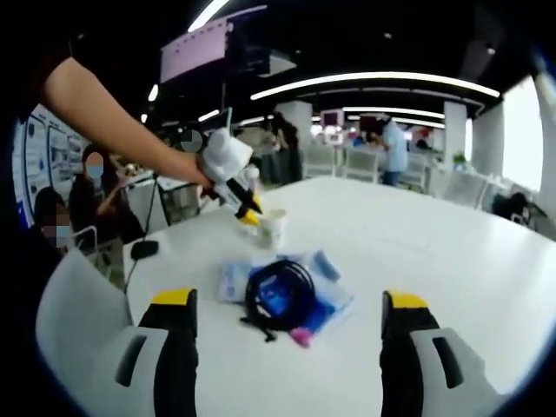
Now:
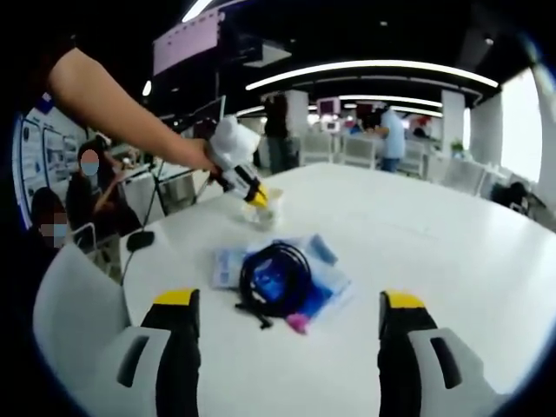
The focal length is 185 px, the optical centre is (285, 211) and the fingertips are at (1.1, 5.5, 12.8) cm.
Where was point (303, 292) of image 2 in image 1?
[307, 307]
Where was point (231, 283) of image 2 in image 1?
[237, 297]
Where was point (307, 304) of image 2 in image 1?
[311, 319]
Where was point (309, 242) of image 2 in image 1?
[313, 259]
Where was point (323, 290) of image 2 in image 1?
[326, 306]
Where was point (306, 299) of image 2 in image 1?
[309, 314]
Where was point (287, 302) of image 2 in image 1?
[291, 317]
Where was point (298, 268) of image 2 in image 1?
[302, 285]
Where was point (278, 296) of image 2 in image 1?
[283, 311]
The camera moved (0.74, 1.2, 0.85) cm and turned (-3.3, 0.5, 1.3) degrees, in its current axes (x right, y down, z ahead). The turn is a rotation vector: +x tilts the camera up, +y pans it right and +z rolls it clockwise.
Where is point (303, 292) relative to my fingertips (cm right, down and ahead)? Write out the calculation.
In image 1: (307, 307)
Lens distortion: small
Without the rotation = (307, 307) rotated by (3.3, -0.5, -1.3) degrees = (307, 293)
Shift in x = 307 − 303 = 4 px, too small to triangulate
Estimated depth ≈ 23.2 cm
Right of the camera ≈ 2.4 cm
Down from the camera ≈ 11.0 cm
Offset = (right, down, depth) − fingertips = (2.4, 11.0, 23.2) − (1.1, 5.5, 12.8) = (1.3, 5.5, 10.4) cm
Is that point where the fingertips would close? no
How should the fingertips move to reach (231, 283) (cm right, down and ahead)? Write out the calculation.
In image 1: (237, 297)
Lens distortion: small
Without the rotation = (237, 297) rotated by (3.3, -0.5, -1.3) degrees = (238, 286)
Shift in x = 238 − 231 = 7 px, too small to triangulate
Estimated depth ≈ 27.6 cm
Right of the camera ≈ -8.9 cm
Down from the camera ≈ 11.8 cm
Offset = (right, down, depth) − fingertips = (-8.9, 11.8, 27.6) − (1.1, 5.5, 12.8) = (-10.0, 6.3, 14.8) cm
Is that point where the fingertips would close? no
